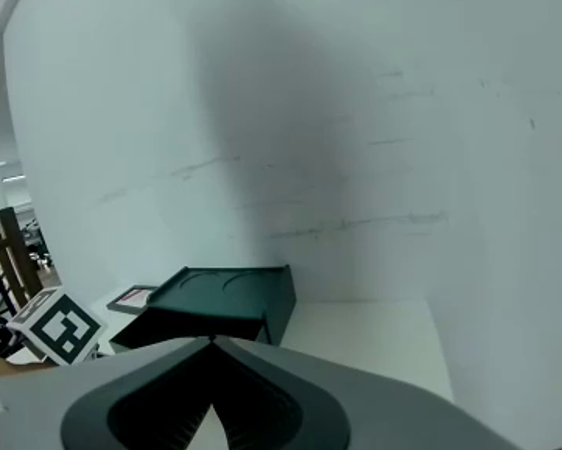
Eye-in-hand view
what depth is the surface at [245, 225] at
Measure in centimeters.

Looks like 43.0 cm.

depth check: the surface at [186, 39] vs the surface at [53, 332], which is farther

I think the surface at [186, 39].

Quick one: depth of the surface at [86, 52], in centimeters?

I'd say 38.5 cm.

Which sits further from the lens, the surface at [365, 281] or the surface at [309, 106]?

That's the surface at [365, 281].

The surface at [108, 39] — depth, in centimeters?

Its depth is about 36.4 cm.

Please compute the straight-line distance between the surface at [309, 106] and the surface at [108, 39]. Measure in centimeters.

Around 49.8 cm.

